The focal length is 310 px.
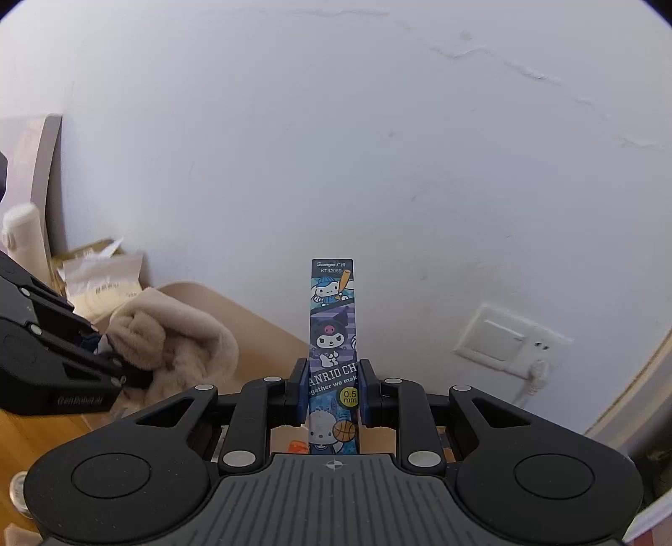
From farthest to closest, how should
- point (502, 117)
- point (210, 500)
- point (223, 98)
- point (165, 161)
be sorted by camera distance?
point (165, 161)
point (223, 98)
point (502, 117)
point (210, 500)

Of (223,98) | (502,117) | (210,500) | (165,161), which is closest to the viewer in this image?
(210,500)

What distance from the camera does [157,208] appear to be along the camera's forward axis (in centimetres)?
40.6

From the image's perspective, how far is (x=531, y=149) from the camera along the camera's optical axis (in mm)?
267

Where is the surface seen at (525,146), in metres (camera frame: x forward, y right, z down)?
(0.268, 0.212, -0.165)

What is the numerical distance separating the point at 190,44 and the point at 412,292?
445 millimetres

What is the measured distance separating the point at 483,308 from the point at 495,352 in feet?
0.248

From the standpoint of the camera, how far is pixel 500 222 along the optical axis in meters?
0.318

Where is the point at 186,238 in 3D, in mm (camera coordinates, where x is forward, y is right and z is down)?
(419, -212, -85)

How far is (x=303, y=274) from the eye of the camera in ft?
1.334

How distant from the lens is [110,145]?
370 millimetres

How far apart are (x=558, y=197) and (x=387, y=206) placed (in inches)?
8.26

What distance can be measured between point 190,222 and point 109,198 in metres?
0.187

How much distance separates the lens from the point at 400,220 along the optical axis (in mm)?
347

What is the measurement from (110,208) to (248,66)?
1.104 feet

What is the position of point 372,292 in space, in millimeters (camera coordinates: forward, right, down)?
(398, 51, -4)

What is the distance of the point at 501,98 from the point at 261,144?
0.279 m

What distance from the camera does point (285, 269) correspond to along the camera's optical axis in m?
0.409

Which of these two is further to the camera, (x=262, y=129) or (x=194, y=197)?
(x=194, y=197)

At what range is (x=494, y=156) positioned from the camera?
28.5 cm

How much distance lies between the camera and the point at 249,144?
338mm

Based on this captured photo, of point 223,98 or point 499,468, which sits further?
point 223,98

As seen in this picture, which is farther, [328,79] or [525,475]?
[328,79]
